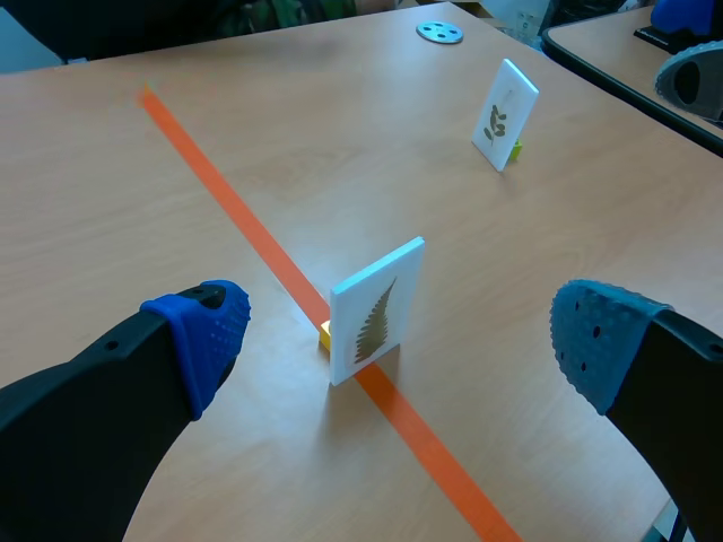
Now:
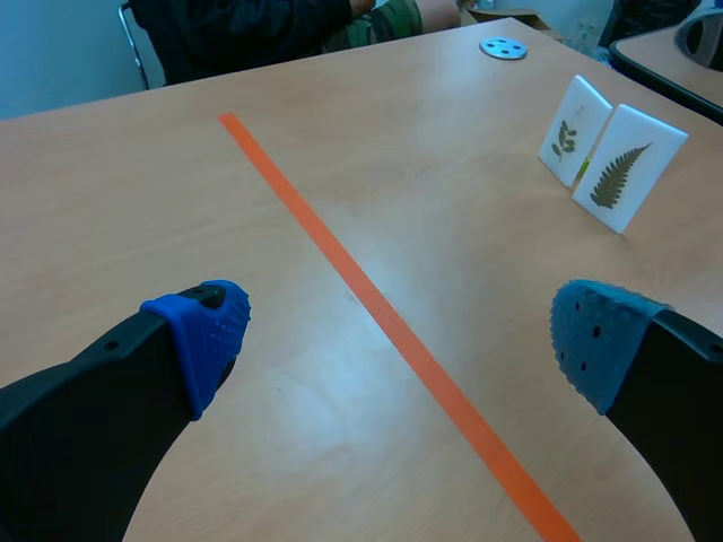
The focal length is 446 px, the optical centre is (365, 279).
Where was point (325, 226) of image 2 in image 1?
[252, 213]
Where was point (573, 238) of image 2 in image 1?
[503, 222]
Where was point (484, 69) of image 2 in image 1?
[420, 53]
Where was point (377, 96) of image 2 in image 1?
[310, 78]
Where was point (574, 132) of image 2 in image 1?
[504, 116]
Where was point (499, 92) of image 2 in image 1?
[435, 76]
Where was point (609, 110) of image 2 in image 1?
[535, 93]
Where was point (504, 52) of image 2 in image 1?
[440, 36]
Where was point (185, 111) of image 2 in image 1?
[99, 90]
